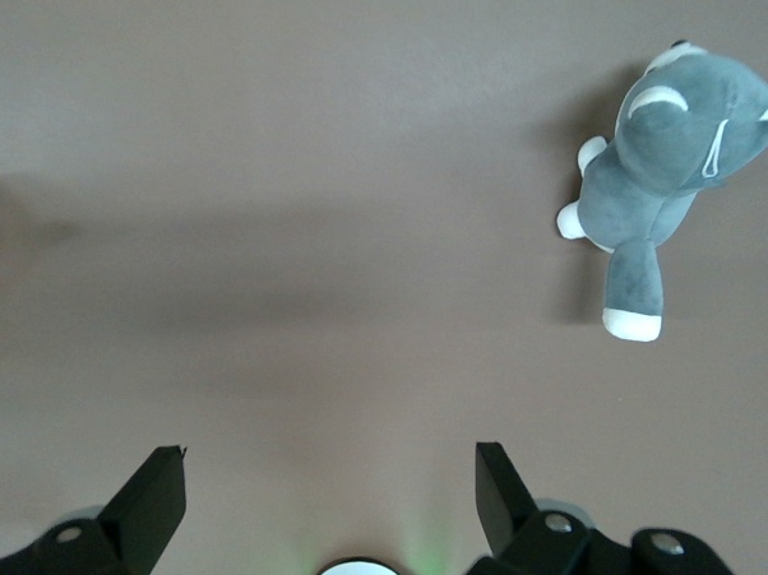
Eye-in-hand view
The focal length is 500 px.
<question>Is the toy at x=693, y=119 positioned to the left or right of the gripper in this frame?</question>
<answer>Right!</answer>
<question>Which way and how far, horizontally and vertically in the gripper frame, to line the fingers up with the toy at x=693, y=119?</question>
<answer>27.4 cm right, 15.3 cm up</answer>
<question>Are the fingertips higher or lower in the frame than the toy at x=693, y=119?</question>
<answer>Lower</answer>
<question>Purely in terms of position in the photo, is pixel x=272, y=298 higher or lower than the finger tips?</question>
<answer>Higher</answer>
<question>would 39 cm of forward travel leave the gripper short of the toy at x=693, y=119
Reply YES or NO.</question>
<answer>NO</answer>
